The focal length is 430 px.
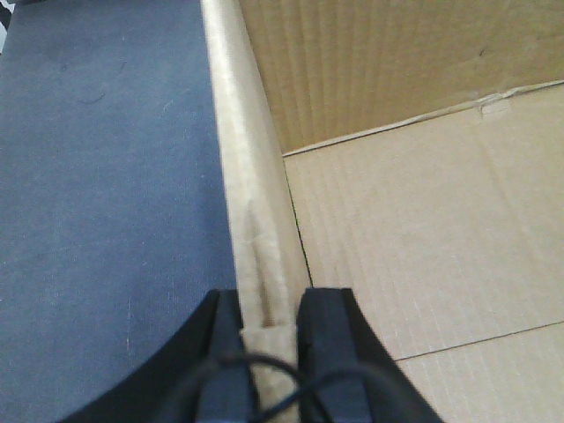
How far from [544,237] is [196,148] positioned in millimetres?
393

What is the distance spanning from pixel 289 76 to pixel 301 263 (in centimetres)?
11.9

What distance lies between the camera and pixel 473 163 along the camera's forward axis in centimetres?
31.3

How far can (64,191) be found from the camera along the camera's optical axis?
556mm

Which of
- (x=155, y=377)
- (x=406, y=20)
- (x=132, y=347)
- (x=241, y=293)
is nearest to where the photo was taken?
(x=155, y=377)

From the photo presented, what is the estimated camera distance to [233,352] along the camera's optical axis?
0.083m

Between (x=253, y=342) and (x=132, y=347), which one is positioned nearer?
(x=253, y=342)

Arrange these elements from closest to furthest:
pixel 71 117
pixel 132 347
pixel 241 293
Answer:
pixel 241 293 → pixel 132 347 → pixel 71 117

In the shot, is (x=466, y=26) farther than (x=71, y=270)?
No

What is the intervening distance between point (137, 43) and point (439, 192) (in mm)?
545

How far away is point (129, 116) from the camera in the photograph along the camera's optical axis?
0.608 metres

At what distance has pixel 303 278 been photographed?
0.257 m

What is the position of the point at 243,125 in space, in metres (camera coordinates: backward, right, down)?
(-0.112, -0.007, -0.017)

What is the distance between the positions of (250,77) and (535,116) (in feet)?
0.850

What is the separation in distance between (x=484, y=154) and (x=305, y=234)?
0.142 metres

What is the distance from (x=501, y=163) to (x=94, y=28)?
25.58 inches

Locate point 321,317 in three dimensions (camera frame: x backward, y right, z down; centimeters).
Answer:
(-8.9, 1.0, 2.6)

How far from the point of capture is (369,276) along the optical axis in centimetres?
29.0

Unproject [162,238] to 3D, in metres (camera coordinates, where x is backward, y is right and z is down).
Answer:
(-0.506, -0.126, 0.054)

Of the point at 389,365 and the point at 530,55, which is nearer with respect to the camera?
the point at 389,365

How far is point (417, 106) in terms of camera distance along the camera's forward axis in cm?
30.8

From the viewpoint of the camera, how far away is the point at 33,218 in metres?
0.541

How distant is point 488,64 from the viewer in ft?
0.933
